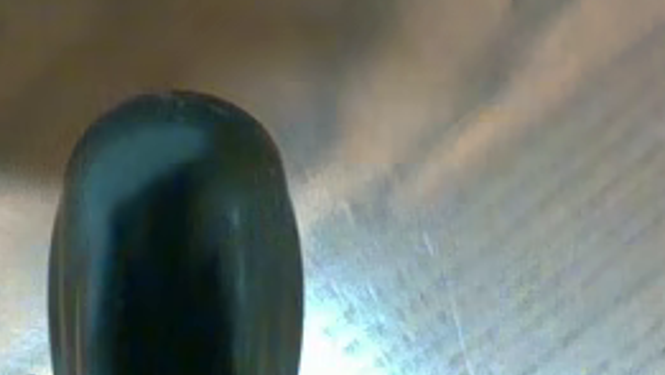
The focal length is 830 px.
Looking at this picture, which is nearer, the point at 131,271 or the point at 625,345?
the point at 131,271

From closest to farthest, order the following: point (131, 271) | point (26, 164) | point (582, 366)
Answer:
point (131, 271) → point (26, 164) → point (582, 366)

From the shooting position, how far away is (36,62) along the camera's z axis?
124mm

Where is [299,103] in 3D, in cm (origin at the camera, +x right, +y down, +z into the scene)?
(-0.6, -1.3, 13.3)

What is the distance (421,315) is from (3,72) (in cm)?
8.0

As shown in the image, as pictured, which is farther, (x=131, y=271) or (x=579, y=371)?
(x=579, y=371)

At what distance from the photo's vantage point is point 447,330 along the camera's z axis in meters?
0.147

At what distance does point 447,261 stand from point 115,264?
81 mm

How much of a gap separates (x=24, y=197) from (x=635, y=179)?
99 millimetres

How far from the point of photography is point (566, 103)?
141mm

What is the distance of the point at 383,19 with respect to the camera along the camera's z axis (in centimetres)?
13.2

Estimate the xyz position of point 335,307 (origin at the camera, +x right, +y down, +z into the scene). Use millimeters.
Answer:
(0, 20, 142)

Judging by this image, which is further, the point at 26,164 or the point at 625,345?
the point at 625,345

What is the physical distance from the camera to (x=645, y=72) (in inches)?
5.58

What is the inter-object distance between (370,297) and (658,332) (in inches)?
1.97

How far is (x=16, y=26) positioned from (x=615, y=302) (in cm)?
10.9

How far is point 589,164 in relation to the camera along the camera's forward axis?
0.144m

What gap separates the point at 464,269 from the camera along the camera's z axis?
0.145 meters

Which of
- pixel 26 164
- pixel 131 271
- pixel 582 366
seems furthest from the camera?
pixel 582 366

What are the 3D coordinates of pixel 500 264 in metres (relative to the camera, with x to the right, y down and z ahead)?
(0.027, 0.013, 0.145)

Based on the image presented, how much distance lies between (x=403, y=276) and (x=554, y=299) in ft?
0.085

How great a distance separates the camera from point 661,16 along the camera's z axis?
14.0 cm

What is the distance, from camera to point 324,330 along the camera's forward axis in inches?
5.63
